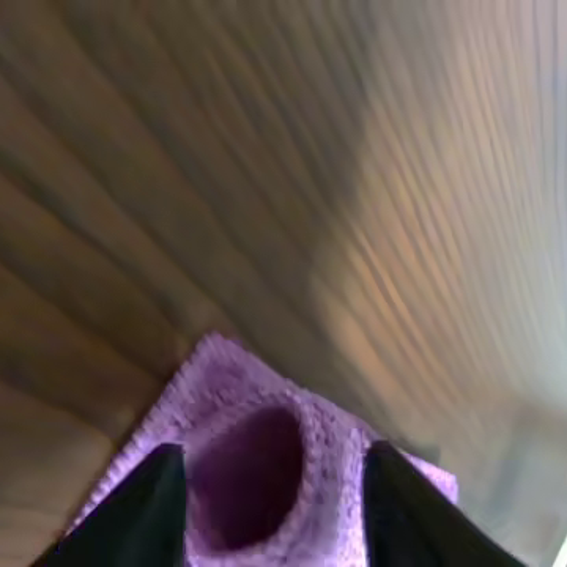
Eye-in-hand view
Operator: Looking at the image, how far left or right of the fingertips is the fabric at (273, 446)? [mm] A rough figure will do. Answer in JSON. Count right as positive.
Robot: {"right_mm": 3}
